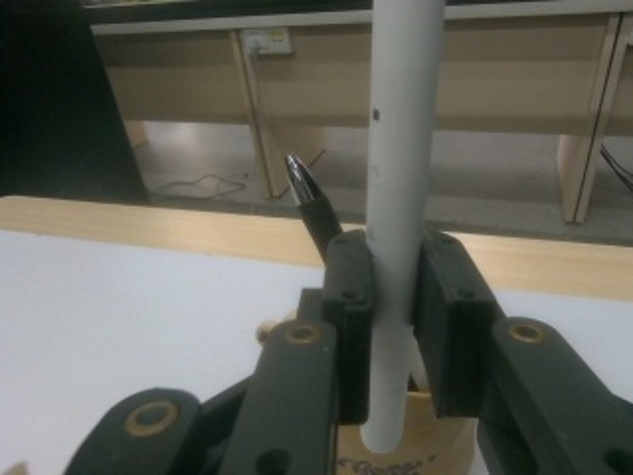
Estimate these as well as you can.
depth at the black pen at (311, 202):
144 millimeters
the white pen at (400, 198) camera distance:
85 millimeters
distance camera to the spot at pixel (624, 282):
310 millimeters
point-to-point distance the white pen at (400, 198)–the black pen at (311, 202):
61 millimeters
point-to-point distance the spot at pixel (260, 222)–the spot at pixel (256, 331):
180 millimeters
